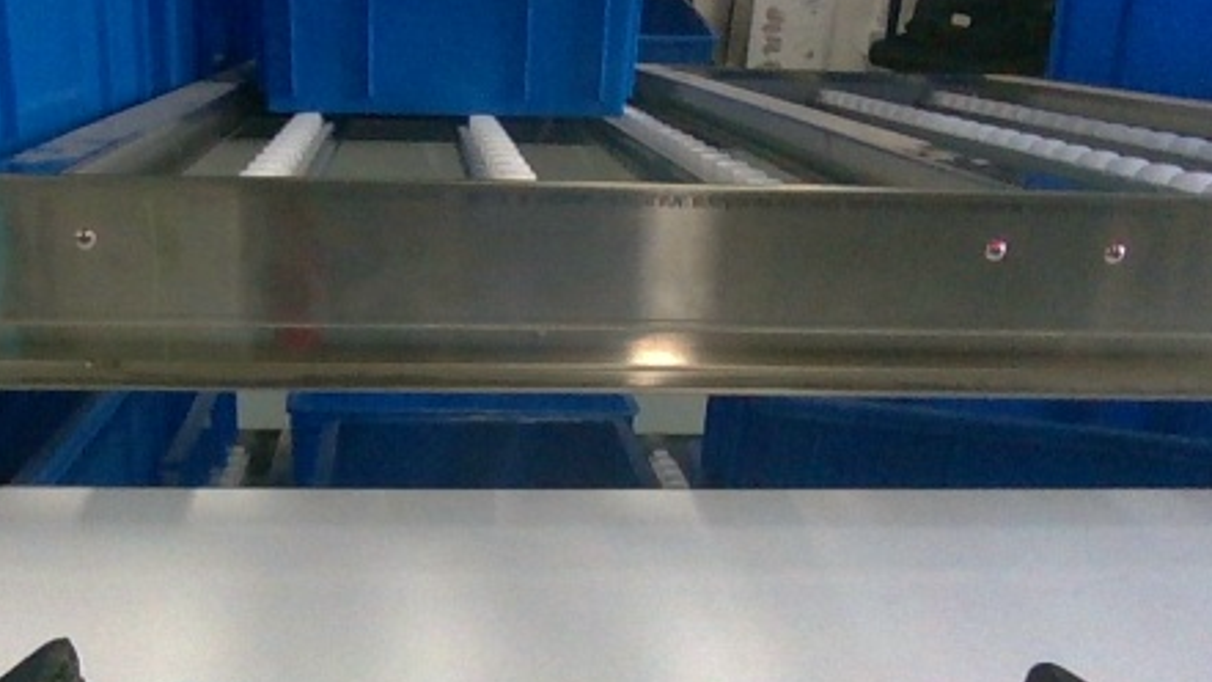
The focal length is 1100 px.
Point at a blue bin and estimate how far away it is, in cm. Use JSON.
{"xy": [377, 26], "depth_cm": 93.6}
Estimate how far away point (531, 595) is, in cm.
52.3
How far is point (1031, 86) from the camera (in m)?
1.333
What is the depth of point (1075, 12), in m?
1.324
